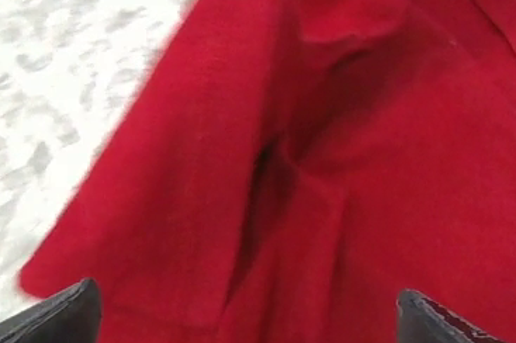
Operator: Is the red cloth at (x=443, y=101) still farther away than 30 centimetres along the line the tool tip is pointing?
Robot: no
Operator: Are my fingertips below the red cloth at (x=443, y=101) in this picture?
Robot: yes
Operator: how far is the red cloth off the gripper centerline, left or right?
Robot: 9.8 centimetres right
